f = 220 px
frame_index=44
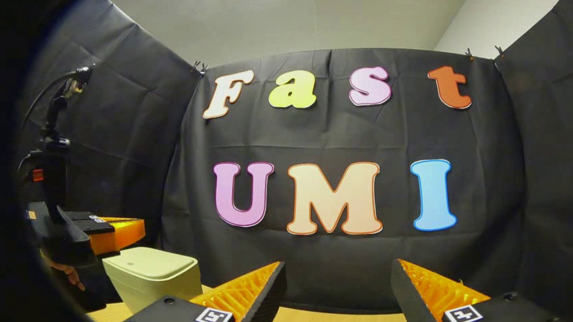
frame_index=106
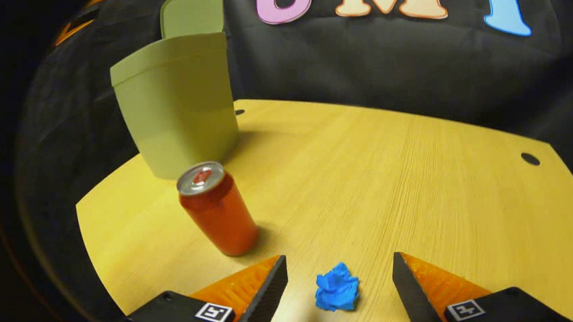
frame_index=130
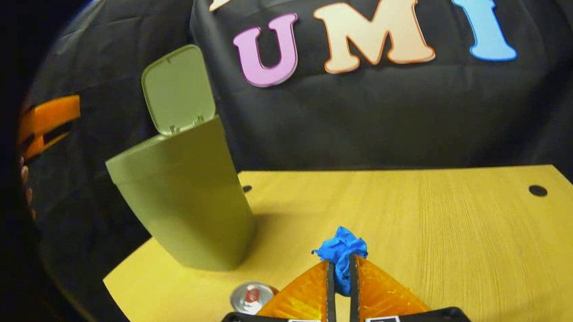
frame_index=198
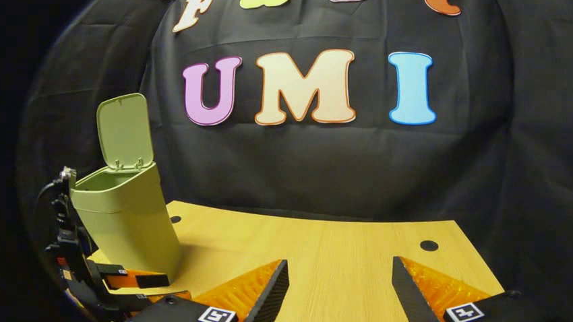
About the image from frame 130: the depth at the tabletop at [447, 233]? About 27.7 cm.
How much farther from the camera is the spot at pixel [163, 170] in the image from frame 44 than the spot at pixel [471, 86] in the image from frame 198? 60.1 cm.
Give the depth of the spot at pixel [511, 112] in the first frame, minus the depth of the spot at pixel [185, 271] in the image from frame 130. 18.3 cm.
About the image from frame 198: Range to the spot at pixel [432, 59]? About 55.2 cm.
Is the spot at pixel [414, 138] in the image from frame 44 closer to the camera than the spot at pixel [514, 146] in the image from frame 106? Nope.
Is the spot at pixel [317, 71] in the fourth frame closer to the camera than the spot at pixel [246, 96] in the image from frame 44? Yep.
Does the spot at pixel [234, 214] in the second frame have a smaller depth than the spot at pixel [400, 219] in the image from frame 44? Yep.
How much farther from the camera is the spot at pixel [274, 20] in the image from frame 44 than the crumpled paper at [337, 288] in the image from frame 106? 180.3 cm.
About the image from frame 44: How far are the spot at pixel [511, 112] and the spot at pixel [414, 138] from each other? About 56.0 cm.
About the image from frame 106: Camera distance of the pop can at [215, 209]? About 19.0 cm.
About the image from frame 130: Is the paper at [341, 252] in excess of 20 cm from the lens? Nope.
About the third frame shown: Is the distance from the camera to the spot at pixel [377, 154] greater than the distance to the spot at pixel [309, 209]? Yep.
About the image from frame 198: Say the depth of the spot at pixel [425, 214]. About 66.9 cm.
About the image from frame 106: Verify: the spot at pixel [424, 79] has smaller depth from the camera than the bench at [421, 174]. Nope.
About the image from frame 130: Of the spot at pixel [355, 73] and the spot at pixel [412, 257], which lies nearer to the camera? The spot at pixel [412, 257].
